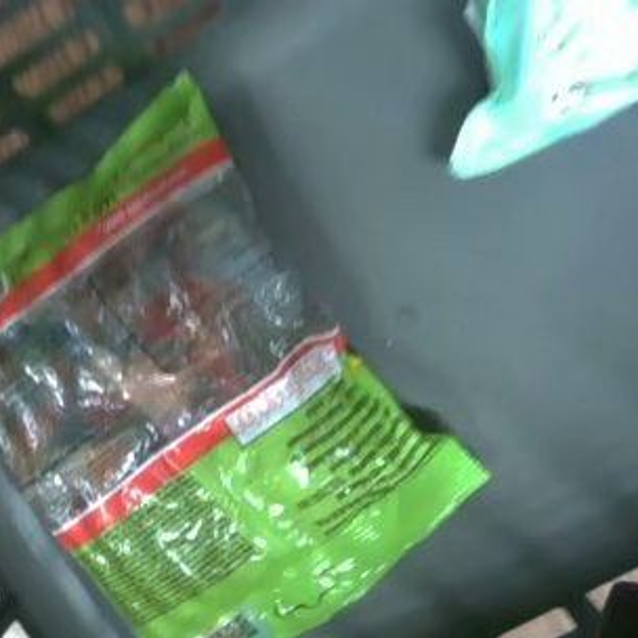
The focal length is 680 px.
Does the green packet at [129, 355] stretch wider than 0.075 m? yes
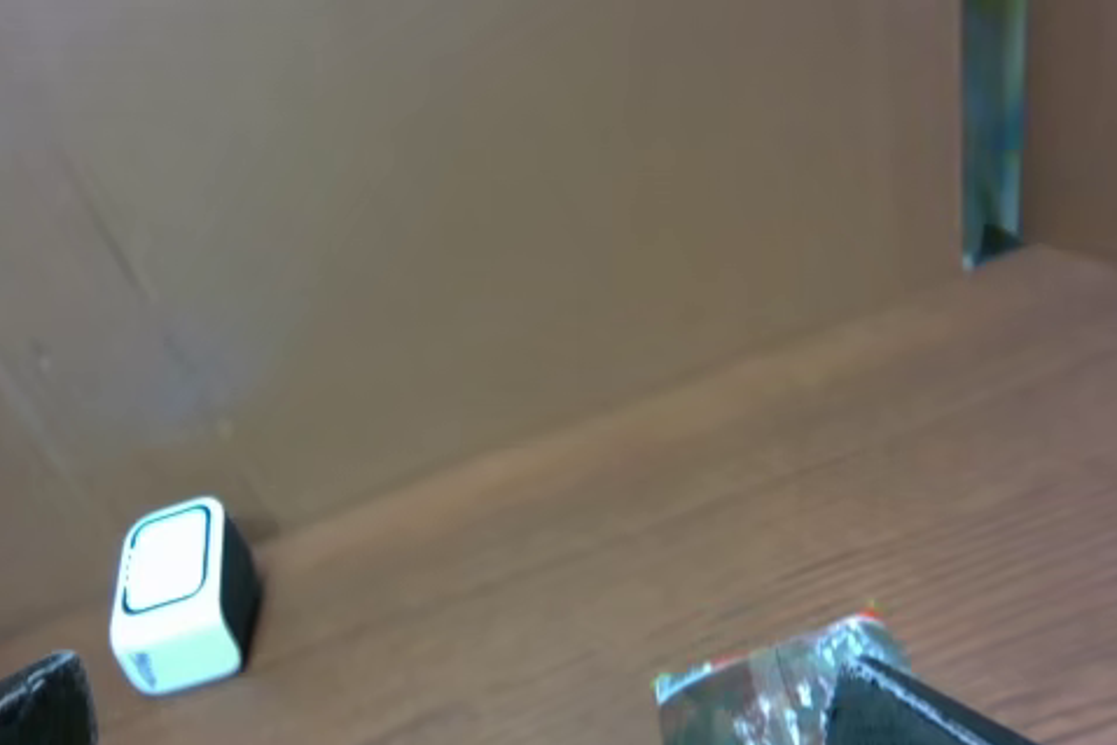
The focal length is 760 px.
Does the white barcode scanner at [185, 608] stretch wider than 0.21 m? no
